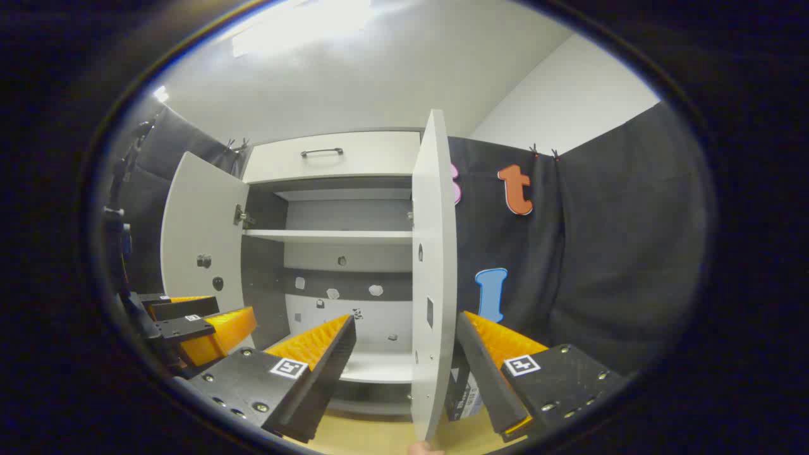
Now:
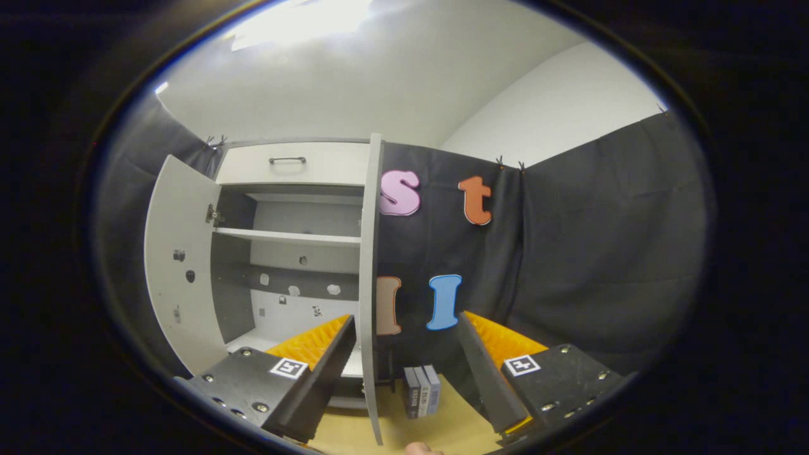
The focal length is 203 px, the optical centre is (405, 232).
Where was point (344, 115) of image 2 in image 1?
[365, 112]
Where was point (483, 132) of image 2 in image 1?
[508, 121]
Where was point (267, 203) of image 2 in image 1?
[300, 202]
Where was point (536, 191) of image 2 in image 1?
[572, 178]
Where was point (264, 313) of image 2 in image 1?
[300, 318]
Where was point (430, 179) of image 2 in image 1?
[469, 169]
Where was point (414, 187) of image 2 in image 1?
[454, 178]
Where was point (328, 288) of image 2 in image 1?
[370, 289]
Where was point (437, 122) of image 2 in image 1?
[460, 114]
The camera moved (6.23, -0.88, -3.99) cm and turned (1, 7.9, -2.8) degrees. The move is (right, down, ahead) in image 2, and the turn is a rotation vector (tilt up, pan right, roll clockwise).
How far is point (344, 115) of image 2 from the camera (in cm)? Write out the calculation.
In image 1: (365, 112)
Lens distortion: too large to triangulate
Depth: about 200.1 cm
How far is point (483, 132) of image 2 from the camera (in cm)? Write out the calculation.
In image 1: (508, 121)
Lens distortion: too large to triangulate
Depth: about 176.1 cm
